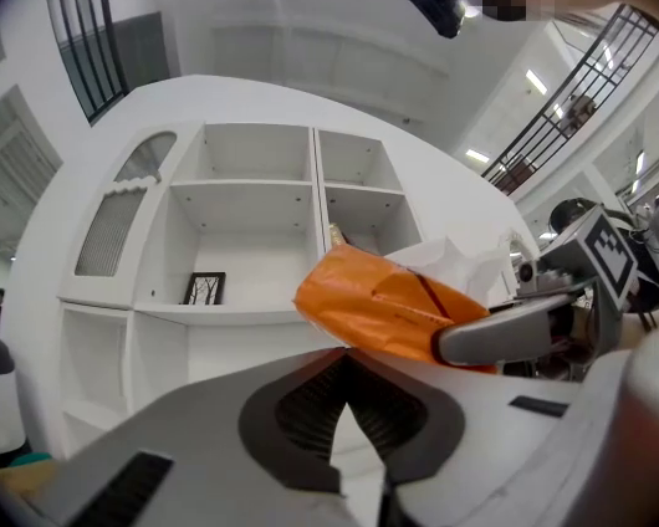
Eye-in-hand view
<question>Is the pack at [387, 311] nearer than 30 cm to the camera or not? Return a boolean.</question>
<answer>true</answer>
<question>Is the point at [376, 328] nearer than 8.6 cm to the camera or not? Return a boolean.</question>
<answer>false</answer>
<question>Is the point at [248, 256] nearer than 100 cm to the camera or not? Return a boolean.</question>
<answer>true</answer>
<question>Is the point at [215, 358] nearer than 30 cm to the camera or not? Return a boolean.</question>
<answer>false</answer>
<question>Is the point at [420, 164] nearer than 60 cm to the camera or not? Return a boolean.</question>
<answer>false</answer>
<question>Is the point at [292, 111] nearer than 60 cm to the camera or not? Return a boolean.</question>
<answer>false</answer>
